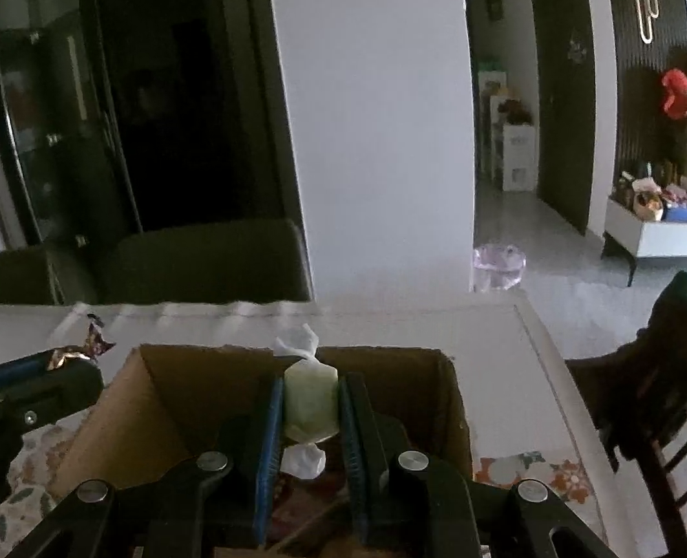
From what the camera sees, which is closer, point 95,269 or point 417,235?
point 417,235

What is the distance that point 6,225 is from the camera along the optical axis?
144.0 cm

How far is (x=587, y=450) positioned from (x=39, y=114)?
6.794 feet

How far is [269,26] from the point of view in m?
1.04

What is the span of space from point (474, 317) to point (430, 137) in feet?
2.77

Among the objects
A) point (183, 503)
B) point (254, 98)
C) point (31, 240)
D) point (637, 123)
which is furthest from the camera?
point (637, 123)

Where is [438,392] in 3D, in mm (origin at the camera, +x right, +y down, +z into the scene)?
(66, 77, 260)

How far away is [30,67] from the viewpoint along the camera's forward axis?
46.07 inches

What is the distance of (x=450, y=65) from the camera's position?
108.7cm

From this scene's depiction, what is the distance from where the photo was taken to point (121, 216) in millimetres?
1503

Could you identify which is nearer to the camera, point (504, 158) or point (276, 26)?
point (276, 26)

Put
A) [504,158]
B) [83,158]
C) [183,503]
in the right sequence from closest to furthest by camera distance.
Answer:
[183,503]
[83,158]
[504,158]

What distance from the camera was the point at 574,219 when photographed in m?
2.53

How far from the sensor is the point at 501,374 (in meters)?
0.43

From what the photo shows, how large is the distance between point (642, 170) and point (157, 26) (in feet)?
8.28

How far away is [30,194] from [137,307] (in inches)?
59.02

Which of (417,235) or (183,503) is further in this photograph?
(417,235)

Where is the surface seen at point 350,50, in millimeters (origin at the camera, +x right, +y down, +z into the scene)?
(34, -698, 1079)

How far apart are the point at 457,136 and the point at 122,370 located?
1.20 metres

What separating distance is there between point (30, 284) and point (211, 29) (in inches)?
42.63

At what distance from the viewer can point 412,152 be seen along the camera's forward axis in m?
1.23

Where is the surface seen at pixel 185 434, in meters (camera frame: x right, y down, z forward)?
(-0.140, 0.142, 0.321)

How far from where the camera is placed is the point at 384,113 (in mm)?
1174
